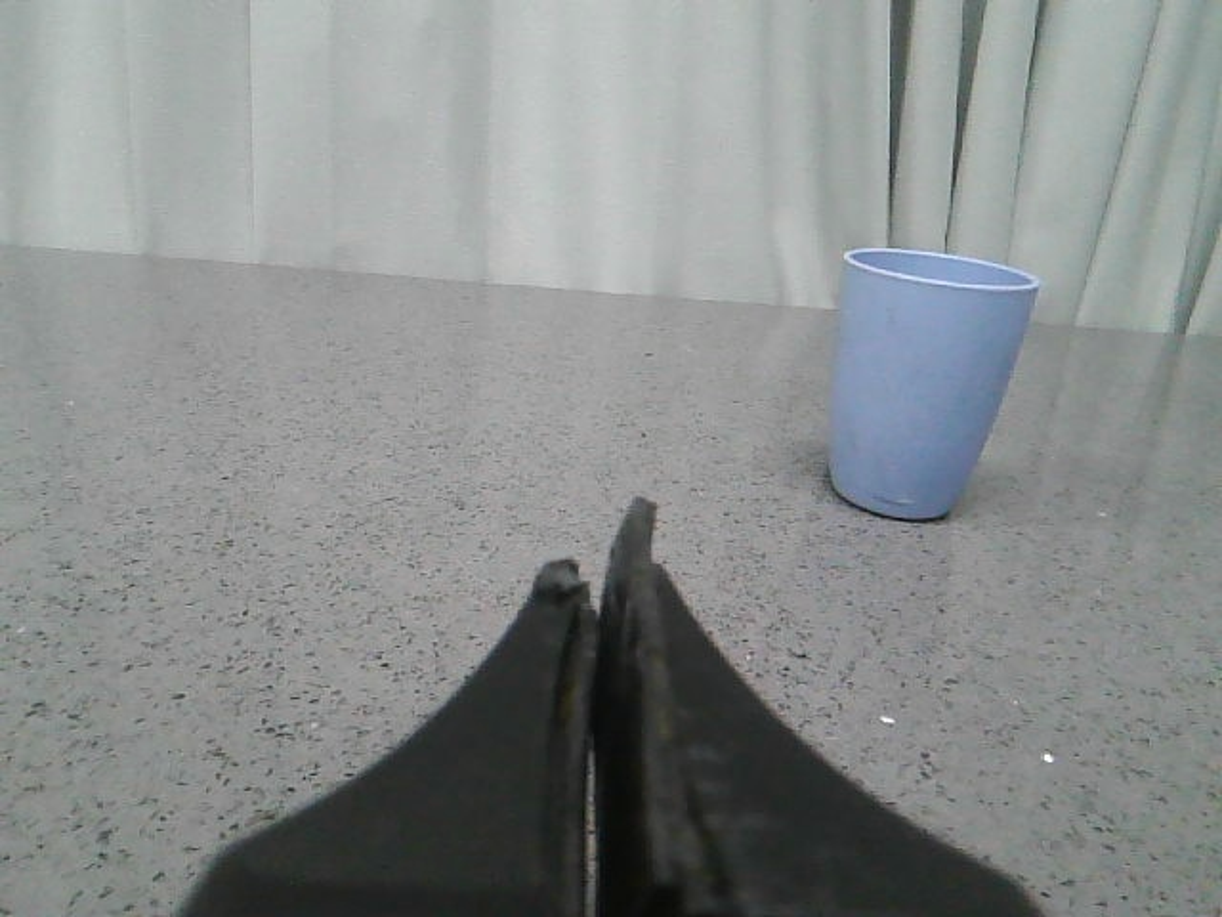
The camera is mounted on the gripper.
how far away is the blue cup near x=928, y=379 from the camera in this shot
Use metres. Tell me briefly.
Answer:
Relative to the camera, the blue cup near x=928, y=379 sits at a depth of 0.373 metres.
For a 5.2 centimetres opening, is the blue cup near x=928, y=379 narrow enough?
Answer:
no
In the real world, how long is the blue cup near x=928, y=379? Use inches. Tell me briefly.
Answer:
At its longest, the blue cup near x=928, y=379 measures roughly 4.8 inches.
